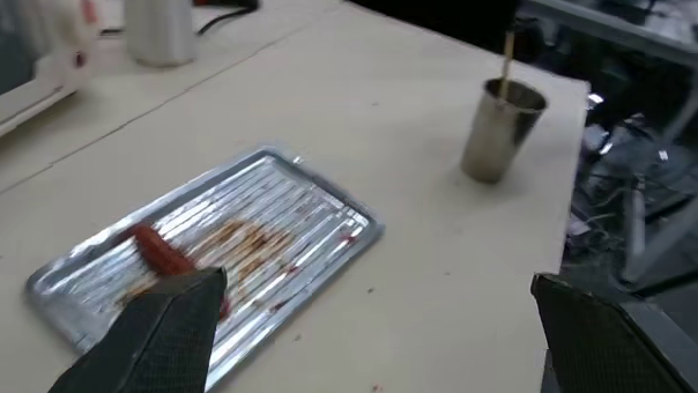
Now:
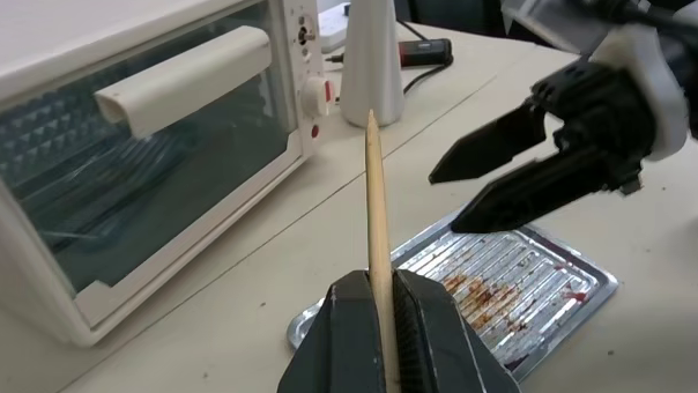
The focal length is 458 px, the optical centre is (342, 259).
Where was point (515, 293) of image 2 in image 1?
[291, 237]
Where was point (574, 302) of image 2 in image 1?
[344, 244]
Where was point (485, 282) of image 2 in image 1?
[262, 227]
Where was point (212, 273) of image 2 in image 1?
out of view
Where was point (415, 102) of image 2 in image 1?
[213, 43]
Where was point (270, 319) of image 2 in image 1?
[10, 274]
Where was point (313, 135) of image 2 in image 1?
[78, 65]
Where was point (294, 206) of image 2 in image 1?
[54, 146]
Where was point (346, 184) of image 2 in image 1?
[123, 125]
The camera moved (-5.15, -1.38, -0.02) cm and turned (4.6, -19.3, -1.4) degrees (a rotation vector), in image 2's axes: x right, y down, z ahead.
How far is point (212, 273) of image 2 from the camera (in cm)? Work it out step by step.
Match in image 1: out of view, so can't triangulate
Depth ~ 38.2 cm
